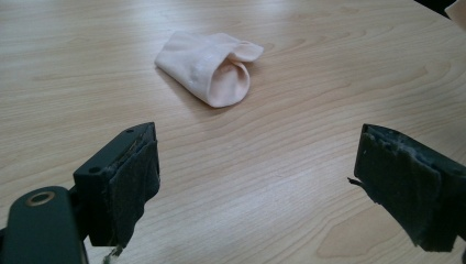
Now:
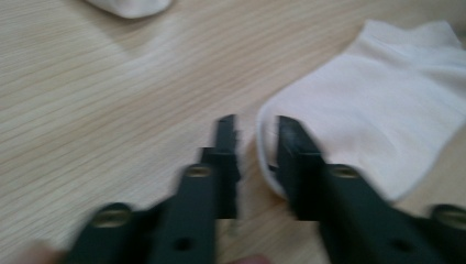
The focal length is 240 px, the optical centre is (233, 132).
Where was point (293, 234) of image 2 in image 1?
out of view
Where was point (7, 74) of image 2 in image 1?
hidden
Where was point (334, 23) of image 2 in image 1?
hidden
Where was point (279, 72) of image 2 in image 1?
[322, 167]
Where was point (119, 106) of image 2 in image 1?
[200, 174]
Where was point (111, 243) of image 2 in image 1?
on the gripper
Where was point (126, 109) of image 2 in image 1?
[205, 178]
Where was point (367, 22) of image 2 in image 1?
hidden
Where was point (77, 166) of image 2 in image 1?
[167, 217]
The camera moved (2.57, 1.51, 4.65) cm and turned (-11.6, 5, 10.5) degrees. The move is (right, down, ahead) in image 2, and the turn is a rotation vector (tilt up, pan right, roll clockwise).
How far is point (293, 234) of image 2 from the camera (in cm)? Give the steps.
In image 1: out of view, so can't triangulate
Depth by eye ~ 10.7 cm
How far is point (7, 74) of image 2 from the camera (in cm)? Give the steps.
In image 1: hidden, so can't triangulate
Depth by eye ~ 13.3 cm
